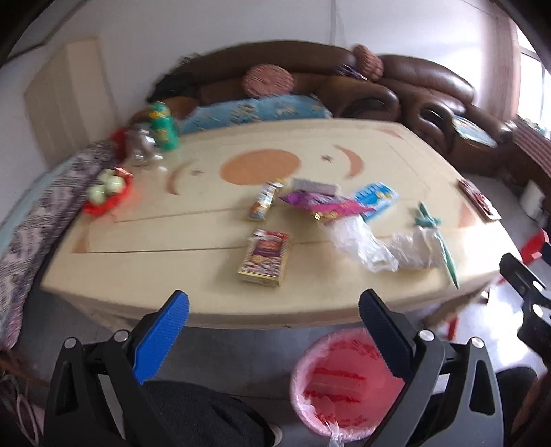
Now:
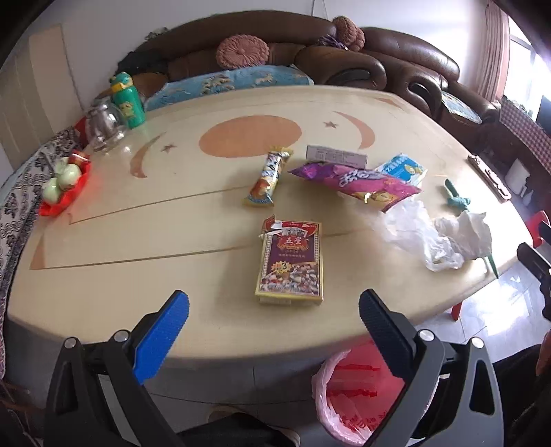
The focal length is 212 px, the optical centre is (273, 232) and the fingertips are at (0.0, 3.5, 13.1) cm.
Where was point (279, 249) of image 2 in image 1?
[259, 248]
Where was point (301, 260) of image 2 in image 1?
[271, 255]
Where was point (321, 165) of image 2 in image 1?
[301, 193]
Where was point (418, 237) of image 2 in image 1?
[356, 244]
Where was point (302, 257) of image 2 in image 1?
[273, 254]
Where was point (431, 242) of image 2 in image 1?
[368, 249]
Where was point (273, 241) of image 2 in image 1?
[256, 243]
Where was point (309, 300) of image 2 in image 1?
[273, 280]
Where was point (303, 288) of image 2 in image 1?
[268, 272]
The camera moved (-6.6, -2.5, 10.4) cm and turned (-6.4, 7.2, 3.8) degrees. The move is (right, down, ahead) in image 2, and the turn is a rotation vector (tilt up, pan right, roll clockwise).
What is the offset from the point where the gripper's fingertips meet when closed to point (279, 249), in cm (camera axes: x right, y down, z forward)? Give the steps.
In image 1: (259, 248)
Lens distortion: small
With the camera's turn undone = (259, 248) rotated by (6.4, -7.2, -3.8) degrees = (232, 226)
Shift in x = 232 − 279 = -47 px
Pixels from centre = 232 − 273 = -41 px
Depth = (focal length × move right − pixels from centre × move ahead) / shift = (212 × (-6.6) − (-41) × 10.4) / (-47) = (-1399.2 − (-426.4)) / (-47) = -972.8 / (-47) = 20.7 cm
Right of the camera = (x − centre x) × depth / focal length = (279 − 273) × 20.7 / 212 = 0.6 cm
Down from the camera = (y − centre y) × depth / focal length = (249 − 232) × 20.7 / 212 = 1.7 cm
Offset = (right, down, depth) − fingertips = (0.6, 1.7, 20.7) − (0.0, 3.5, 13.1) = (0.6, -1.8, 7.6) cm
Between the fingers? no
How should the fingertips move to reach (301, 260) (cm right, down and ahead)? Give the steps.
In image 1: (271, 255)
Lens distortion: small
With the camera's turn undone = (271, 255) rotated by (6.4, -7.2, -3.8) degrees = (245, 232)
Shift in x = 245 − 301 = -56 px
Pixels from centre = 245 − 273 = -28 px
Depth = (focal length × move right − pixels from centre × move ahead) / shift = (212 × (-6.6) − (-28) × 10.4) / (-56) = (-1399.2 − (-291.2)) / (-56) = -1108 / (-56) = 19.8 cm
Right of the camera = (x − centre x) × depth / focal length = (301 − 273) × 19.8 / 212 = 2.6 cm
Down from the camera = (y − centre y) × depth / focal length = (260 − 232) × 19.8 / 212 = 2.6 cm
Offset = (right, down, depth) − fingertips = (2.6, 2.6, 19.8) − (0.0, 3.5, 13.1) = (2.6, -0.9, 6.7) cm
Between the fingers? no
